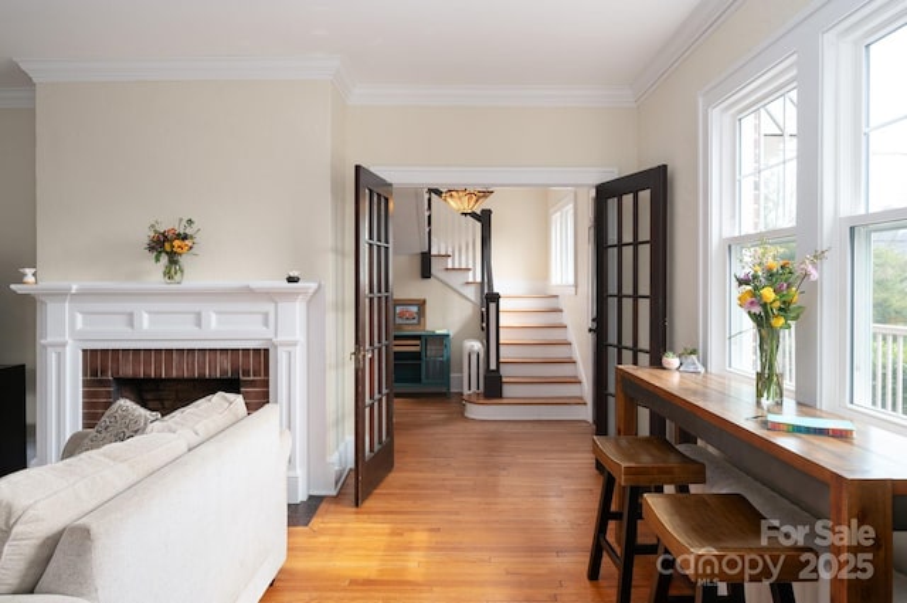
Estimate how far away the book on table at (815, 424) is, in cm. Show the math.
Opposite edges: (765, 421), (854, 430)
Physical size ≈ 27.9 cm
Apparent size = √((854 - 765)² + (430 - 421)²) = 89 px
Focal length ≈ 600 px
Distance from the camera = focal length × physical size / apparent size = 600 × 27.9 / 89 = 188.1 cm
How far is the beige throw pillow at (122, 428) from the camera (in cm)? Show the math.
Opposite edges: (78, 447), (160, 417)
Physical size ≈ 30.7 cm
Apparent size = √((160 - 78)² + (447 - 417)²) = 87 px
Distance from the camera = focal length × physical size / apparent size = 600 × 30.7 / 87 = 211.7 cm
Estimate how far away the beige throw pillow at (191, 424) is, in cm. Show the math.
Opposite edges: (155, 432), (237, 394)
Physical size ≈ 34.7 cm
Apparent size = √((237 - 155)² + (432 - 394)²) = 90 px
Distance from the camera = focal length × physical size / apparent size = 600 × 34.7 / 90 = 231.3 cm
